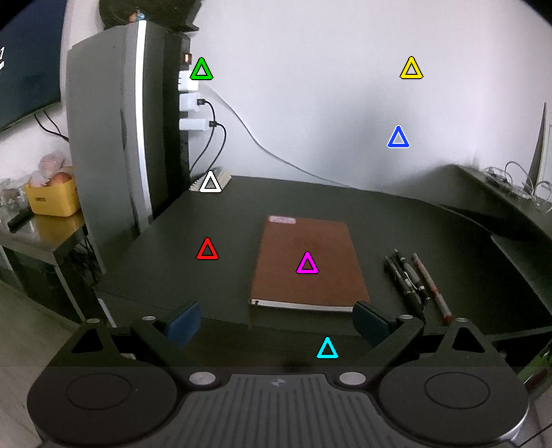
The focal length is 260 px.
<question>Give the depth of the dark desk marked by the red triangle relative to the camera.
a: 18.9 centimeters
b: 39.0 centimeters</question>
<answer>b: 39.0 centimeters</answer>
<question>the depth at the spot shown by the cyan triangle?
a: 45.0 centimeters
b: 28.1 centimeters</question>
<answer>b: 28.1 centimeters</answer>
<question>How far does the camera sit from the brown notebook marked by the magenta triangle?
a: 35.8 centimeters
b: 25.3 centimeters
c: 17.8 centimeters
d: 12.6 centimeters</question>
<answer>a: 35.8 centimeters</answer>
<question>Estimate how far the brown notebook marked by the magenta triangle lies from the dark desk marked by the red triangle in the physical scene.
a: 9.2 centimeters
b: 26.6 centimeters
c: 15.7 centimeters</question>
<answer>c: 15.7 centimeters</answer>
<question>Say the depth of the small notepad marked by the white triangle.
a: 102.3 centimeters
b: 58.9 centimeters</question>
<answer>b: 58.9 centimeters</answer>
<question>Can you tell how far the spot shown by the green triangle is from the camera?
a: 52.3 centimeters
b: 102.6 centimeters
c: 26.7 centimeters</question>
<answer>a: 52.3 centimeters</answer>
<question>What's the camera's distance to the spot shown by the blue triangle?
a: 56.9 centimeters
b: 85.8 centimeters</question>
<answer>a: 56.9 centimeters</answer>
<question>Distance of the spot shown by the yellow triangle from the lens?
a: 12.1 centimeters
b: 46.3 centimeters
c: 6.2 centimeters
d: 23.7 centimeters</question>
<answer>b: 46.3 centimeters</answer>
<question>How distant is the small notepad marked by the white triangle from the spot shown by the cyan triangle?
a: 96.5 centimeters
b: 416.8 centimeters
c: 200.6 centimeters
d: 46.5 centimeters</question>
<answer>d: 46.5 centimeters</answer>
